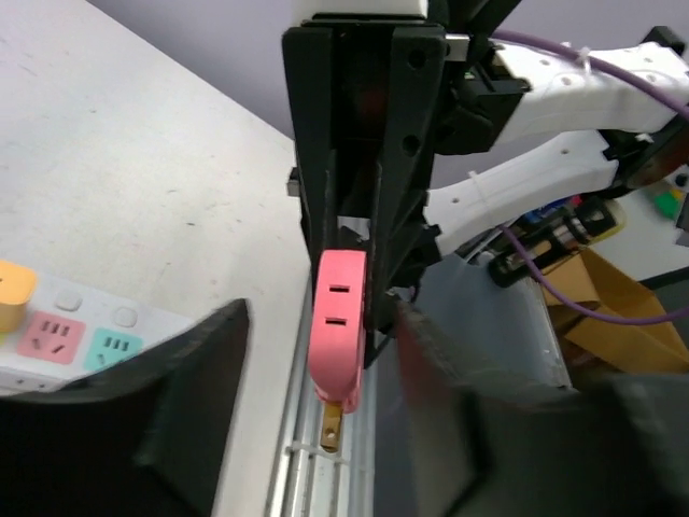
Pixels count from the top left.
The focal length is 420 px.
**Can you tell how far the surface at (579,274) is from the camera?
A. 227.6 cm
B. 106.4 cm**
B. 106.4 cm

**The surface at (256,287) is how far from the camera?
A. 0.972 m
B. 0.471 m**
B. 0.471 m

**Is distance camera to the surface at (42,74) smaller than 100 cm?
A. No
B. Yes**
B. Yes

